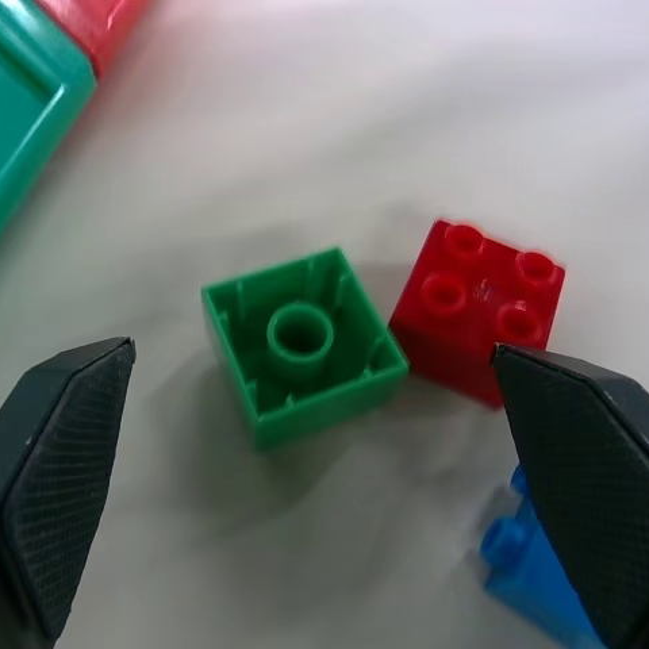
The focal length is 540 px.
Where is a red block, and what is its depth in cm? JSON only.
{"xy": [476, 294], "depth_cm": 11.6}
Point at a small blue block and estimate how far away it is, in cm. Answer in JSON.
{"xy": [527, 580], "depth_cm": 9.5}
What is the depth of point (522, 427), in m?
0.095
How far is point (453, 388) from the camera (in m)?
0.121
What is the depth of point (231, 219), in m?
0.146
